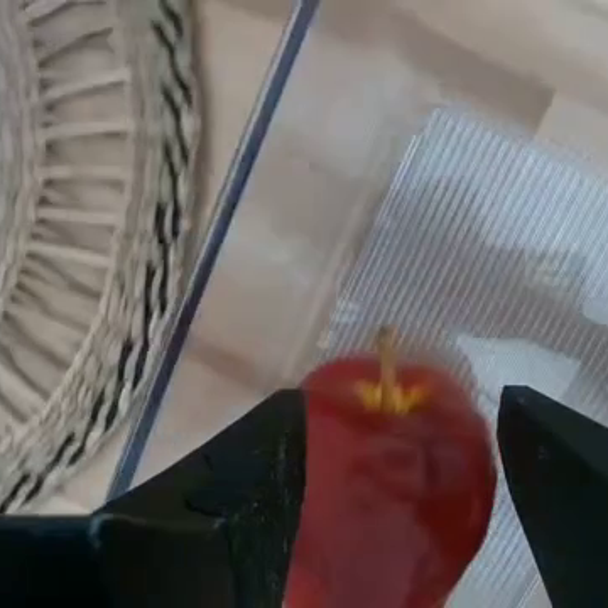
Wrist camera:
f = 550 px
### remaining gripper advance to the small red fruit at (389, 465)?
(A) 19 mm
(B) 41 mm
A

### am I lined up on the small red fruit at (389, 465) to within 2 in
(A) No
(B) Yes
B

